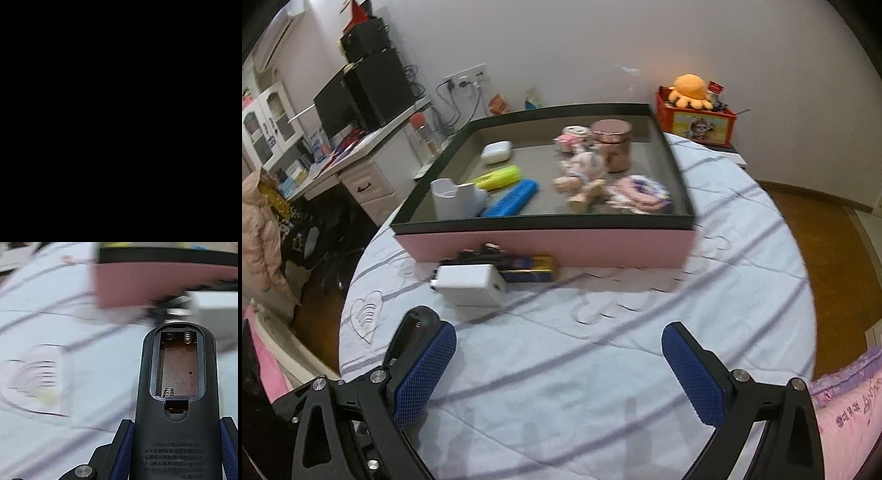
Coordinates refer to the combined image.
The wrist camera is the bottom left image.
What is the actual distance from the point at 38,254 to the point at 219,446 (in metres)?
0.334

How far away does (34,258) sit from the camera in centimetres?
30.6

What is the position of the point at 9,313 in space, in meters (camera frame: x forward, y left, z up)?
(0.224, 0.116, 0.048)

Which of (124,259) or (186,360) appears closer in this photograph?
(186,360)

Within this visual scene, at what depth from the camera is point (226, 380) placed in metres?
0.165

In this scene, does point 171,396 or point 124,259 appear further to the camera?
point 124,259

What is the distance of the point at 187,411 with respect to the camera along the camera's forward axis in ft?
0.343

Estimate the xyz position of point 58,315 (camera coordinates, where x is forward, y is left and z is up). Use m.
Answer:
(0.217, 0.058, 0.042)

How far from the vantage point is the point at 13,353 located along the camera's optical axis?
7.47 inches

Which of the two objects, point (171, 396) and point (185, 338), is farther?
point (185, 338)

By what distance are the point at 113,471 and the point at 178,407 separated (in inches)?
1.90

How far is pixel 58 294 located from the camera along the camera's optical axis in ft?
0.782

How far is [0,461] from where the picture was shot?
0.447 feet

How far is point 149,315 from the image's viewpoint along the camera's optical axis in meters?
0.208

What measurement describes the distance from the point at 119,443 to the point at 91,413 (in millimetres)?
64

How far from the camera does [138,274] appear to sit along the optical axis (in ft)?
0.640

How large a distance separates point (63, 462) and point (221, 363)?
139 mm
